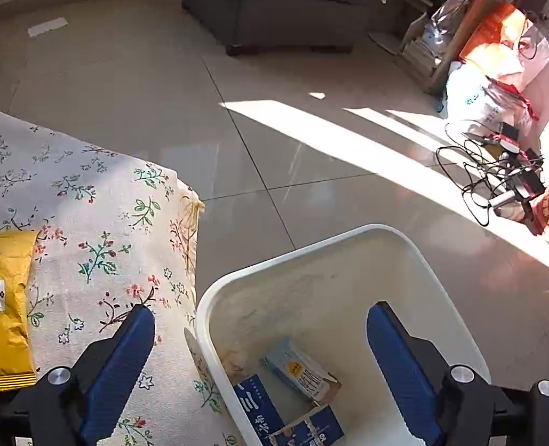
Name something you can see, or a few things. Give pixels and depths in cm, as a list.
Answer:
- bench (97, 213): 23.9 cm

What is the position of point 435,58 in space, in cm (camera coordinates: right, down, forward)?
(65.0, -65.7, 108.9)

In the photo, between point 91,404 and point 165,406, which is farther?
point 165,406

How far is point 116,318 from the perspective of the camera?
193 millimetres

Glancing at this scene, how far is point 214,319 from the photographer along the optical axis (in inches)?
10.00

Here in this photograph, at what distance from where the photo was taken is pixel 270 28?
0.92 m

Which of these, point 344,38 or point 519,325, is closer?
point 519,325

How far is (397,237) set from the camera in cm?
30.7

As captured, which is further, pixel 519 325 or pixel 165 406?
pixel 519 325

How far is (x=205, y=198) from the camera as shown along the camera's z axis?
0.61 metres

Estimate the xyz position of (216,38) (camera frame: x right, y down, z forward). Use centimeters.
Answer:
(-19.7, -64.5, 101.0)

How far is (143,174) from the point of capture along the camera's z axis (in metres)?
0.29

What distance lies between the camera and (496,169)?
954 mm

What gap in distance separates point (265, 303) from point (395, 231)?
145 mm

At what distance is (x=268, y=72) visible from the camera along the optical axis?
3.071ft

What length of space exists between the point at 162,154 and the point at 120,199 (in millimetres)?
427

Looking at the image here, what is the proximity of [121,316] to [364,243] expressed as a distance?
22.4 centimetres

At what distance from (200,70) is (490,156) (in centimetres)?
103.6
